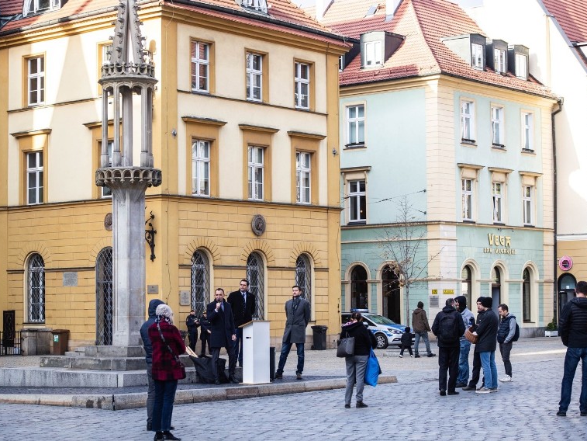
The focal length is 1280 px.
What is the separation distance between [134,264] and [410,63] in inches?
1129

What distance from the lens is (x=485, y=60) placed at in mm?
54031

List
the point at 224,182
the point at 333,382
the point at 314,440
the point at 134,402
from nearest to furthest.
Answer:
the point at 314,440 → the point at 134,402 → the point at 333,382 → the point at 224,182

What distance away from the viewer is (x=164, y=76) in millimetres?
37972

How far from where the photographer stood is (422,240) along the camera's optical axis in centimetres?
5001

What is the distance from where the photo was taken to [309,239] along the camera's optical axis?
140 ft

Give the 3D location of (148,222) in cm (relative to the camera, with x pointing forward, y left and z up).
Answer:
(3763, 425, -6)

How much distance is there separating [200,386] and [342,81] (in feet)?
100

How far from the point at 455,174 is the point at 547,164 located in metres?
7.34

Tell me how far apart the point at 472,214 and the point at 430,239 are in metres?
2.75

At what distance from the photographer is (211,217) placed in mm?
39232

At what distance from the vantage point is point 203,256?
39324mm

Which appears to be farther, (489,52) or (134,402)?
(489,52)

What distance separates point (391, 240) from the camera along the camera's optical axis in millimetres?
50406

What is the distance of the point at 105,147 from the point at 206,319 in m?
3.93

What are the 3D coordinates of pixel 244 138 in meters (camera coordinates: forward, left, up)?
(40.52, 1.54, 2.58)

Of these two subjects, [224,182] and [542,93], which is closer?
[224,182]

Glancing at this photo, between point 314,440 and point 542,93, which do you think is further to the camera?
point 542,93

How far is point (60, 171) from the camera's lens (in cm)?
4073

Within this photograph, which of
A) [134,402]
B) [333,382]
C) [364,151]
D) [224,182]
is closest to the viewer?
[134,402]

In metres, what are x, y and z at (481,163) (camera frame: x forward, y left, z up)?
(52.37, -7.65, 2.32)

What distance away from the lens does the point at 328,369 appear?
29.9 m

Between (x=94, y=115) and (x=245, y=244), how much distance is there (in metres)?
6.19
